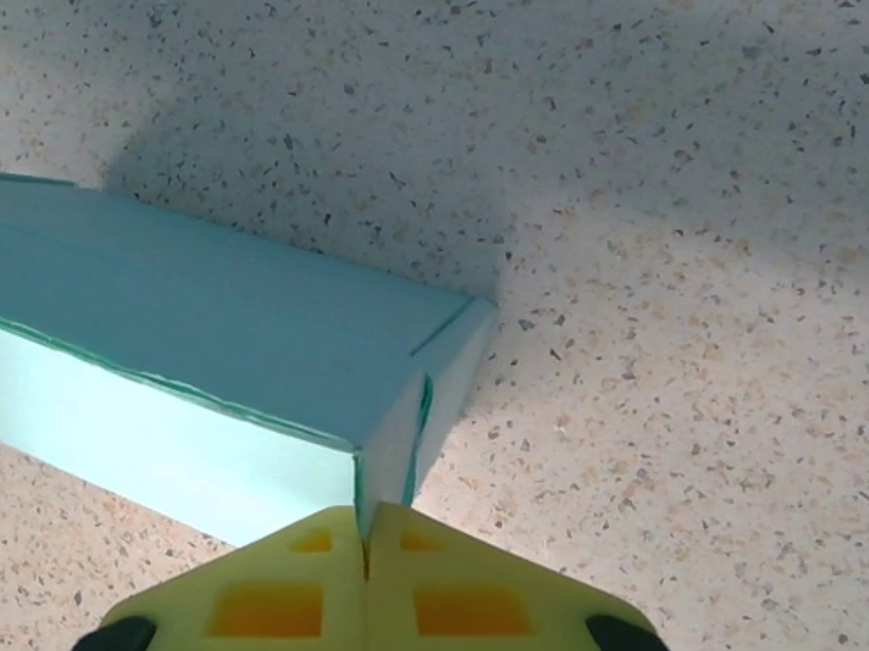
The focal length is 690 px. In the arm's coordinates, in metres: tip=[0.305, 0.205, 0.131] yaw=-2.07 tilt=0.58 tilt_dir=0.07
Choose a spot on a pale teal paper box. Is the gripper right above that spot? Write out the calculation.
Pale teal paper box: pixel (243, 385)
Going straight down, the gripper lands at: (499, 409)
Offset right in the picture ≈ -0.017 m
Offset up in the picture ≈ 0.020 m
Picture right, in the arm's axes = (cos(yaw), sin(yaw)) = (cos(-2.07), sin(-2.07)) = (-0.479, -0.878)
Picture up, in the arm's axes = (-sin(yaw), cos(yaw)) = (0.878, -0.479)
Move = offset right * picture right + offset up * picture up = -0.017 * (-0.479, -0.878) + 0.020 * (0.878, -0.479) = (0.026, 0.005) m
Target = tip + move = (0.305, 0.205) + (0.026, 0.005) = (0.331, 0.210) m
Distance to move = sqrt(0.026^2 + 0.005^2) = 0.026 m
Lined up (within 0.02 m)? 0.026 >= 0.02, so no
